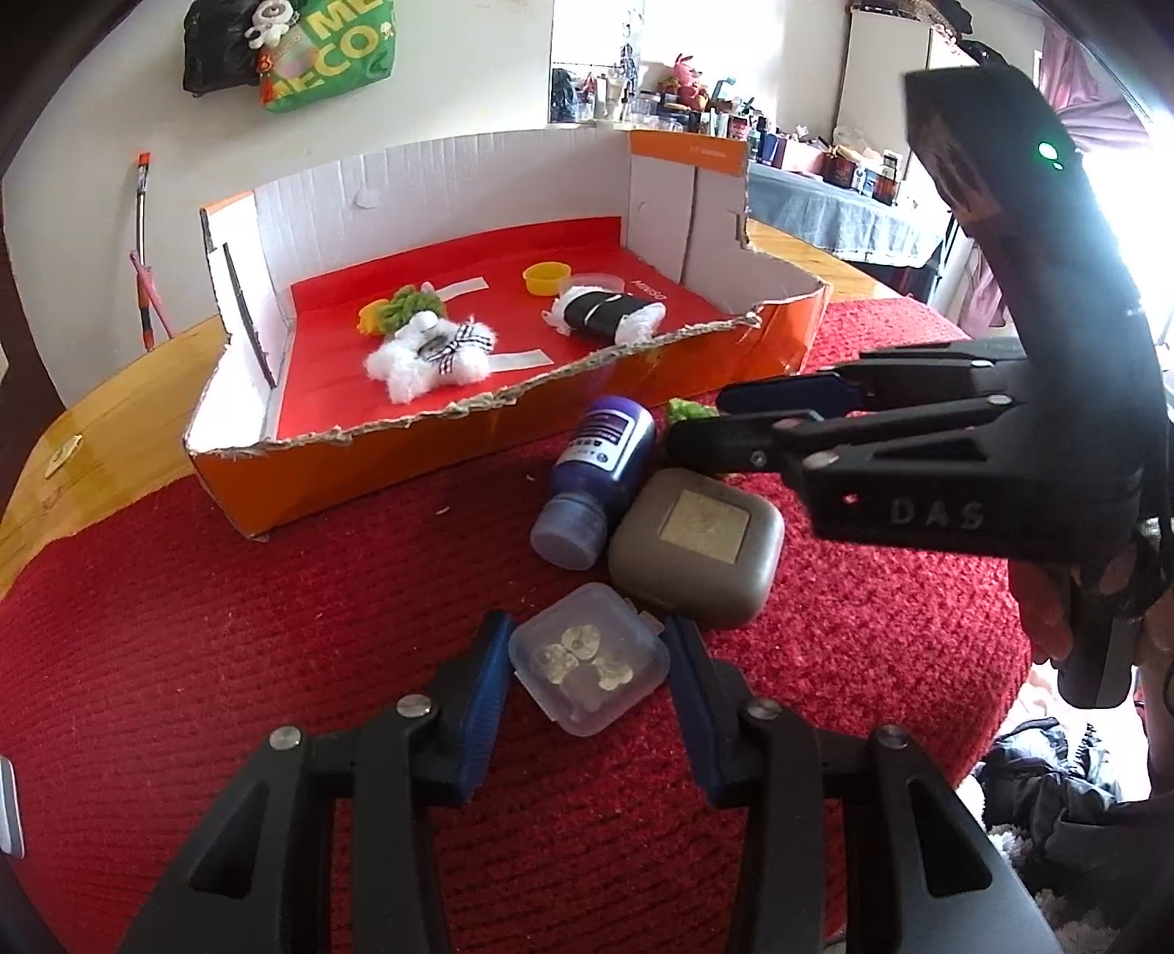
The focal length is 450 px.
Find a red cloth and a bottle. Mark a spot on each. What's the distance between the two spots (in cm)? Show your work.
Red cloth: pixel (219, 660), depth ≈ 10.6 cm
Bottle: pixel (599, 478), depth ≈ 13.1 cm
Offset in the image plane ≈ 13.9 cm
Depth offset = 13.1 - 10.6 = 2.5 cm
Straight-line distance = √(offset in the image plane² + depth offset²) = √(13.9² + 2.5²) = 14.1 cm
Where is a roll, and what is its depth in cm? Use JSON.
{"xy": [604, 315], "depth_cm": 20.2}
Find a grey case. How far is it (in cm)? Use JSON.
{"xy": [698, 547], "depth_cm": 12.3}
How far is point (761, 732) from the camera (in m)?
0.070
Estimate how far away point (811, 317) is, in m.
0.179
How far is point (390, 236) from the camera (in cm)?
24.7
